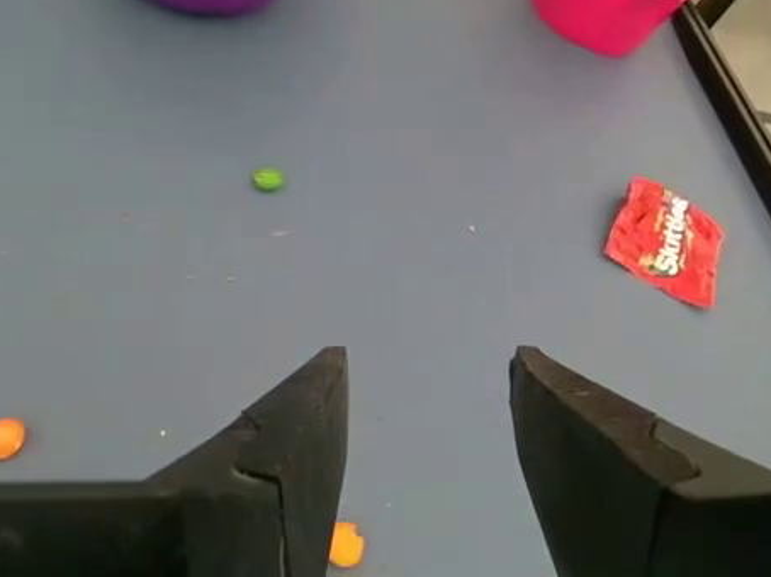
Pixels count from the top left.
Starting from the current fingertip position, how should the arm move in the gripper frame to reach the orange candy at [0, 438] in cm? Number only. Use signs: + is right and up and forward.
=> (-14.9, -7.1, 6.9)
Would you say the red candy packet at [666, 238] is less than 60 centimetres from the gripper's fingertips? True or false?
=> True
